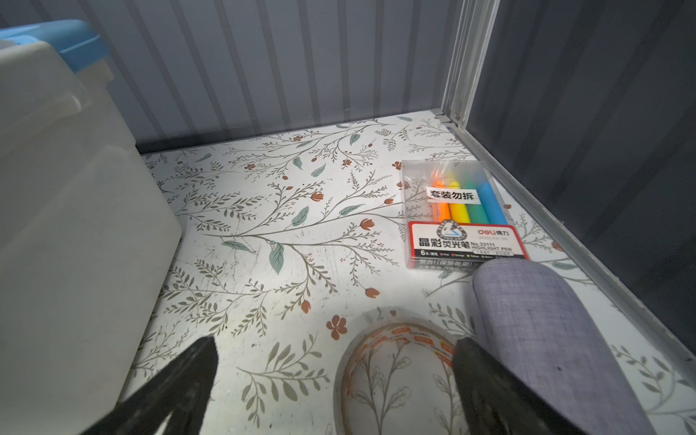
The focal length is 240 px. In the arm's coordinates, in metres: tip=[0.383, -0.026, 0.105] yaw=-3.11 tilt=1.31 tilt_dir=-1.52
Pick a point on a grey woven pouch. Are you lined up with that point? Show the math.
Grey woven pouch: at (546, 339)
Where the gripper would land if it went straight down: (341, 399)
Error right in the image ≈ 0.119 m
Error up in the image ≈ 0.019 m
Image right, in the arm's axes = (cos(yaw), sin(yaw)) = (cos(-3.11), sin(-3.11)) = (-1.000, -0.032)
Image up, in the arm's axes = (-sin(yaw), cos(yaw)) = (0.032, -1.000)
Move = error right * image right + error up * image up = 0.119 * (-1.000, -0.032) + 0.019 * (0.032, -1.000) = (-0.118, -0.023) m
Target = tip + move = (0.383, -0.026) + (-0.118, -0.023) = (0.265, -0.049) m
Distance to move = sqrt((-0.118)^2 + (-0.023)^2) = 0.120 m
Lined up (within 0.02 m)? 0.120 >= 0.02, so no
